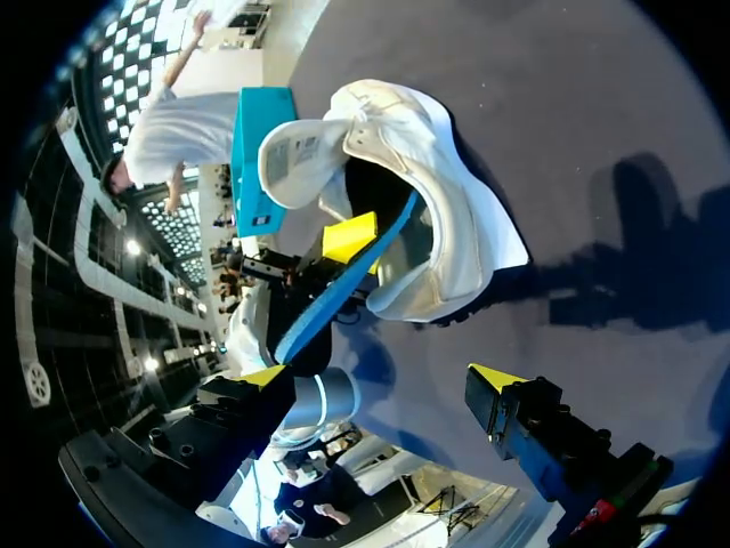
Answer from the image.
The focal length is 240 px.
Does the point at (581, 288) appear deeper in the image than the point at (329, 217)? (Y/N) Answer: N
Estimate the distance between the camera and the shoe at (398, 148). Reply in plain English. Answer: I'd estimate 13.9 cm.
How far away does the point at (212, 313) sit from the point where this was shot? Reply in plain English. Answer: Somewhere near 553.1 cm.
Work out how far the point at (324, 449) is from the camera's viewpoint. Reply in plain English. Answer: I'd say 268.3 cm.
